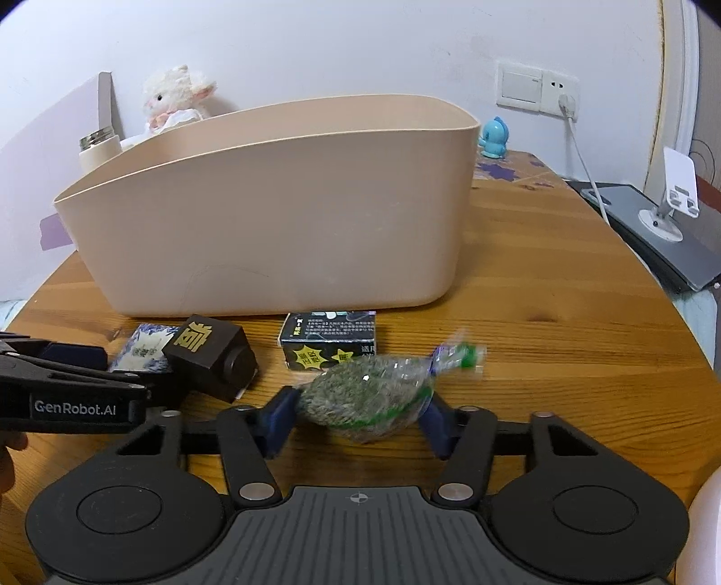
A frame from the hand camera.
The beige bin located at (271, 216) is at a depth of 157 millimetres.
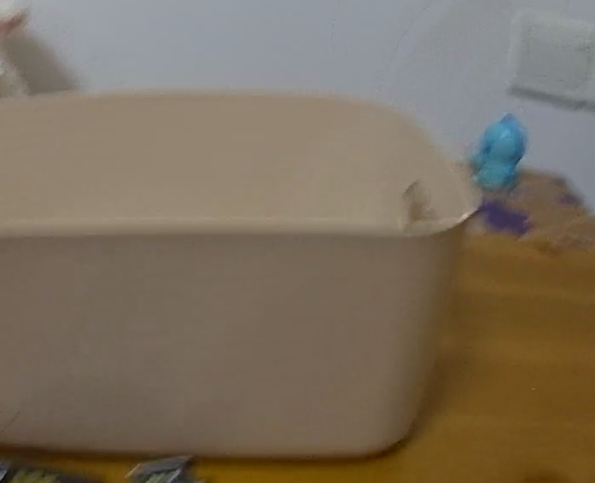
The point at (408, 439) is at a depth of 284 millimetres.
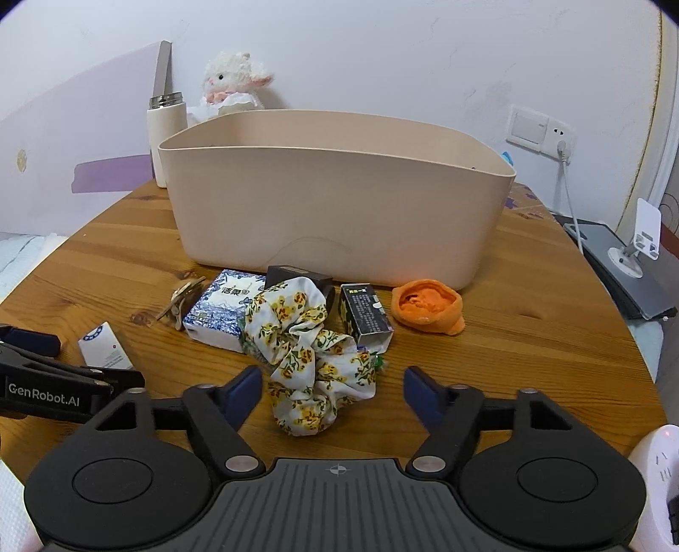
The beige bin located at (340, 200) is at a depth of 208 millimetres.
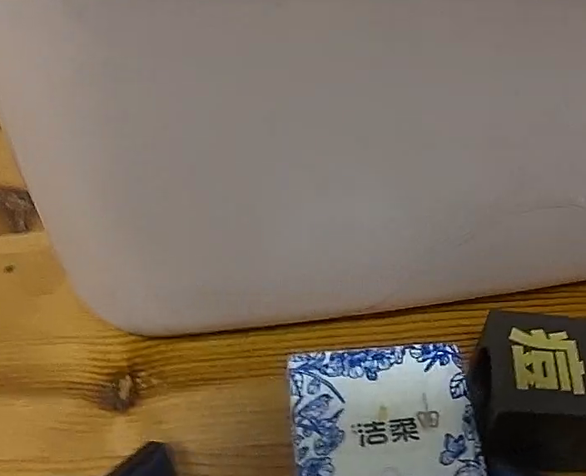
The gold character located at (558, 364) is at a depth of 144 millimetres.
